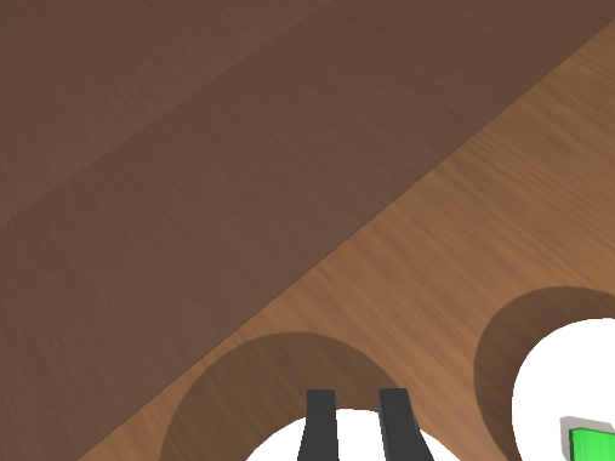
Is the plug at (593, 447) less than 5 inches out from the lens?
No.
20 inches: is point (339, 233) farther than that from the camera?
Yes.
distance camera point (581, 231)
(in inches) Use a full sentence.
The camera sees point (581, 231) at a depth of 15.3 inches.
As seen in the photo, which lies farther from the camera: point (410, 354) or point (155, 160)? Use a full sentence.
Depth comparison of point (410, 354) and point (155, 160): the farther is point (155, 160).
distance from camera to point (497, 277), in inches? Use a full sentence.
Point (497, 277) is at a depth of 15.0 inches.
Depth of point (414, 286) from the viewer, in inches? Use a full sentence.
Point (414, 286) appears at a camera distance of 15.3 inches.
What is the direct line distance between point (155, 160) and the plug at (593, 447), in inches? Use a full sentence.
The vector from point (155, 160) to the plug at (593, 447) has a length of 55.5 inches.
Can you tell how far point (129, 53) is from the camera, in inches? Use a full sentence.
The estimated depth of point (129, 53) from the camera is 68.1 inches.
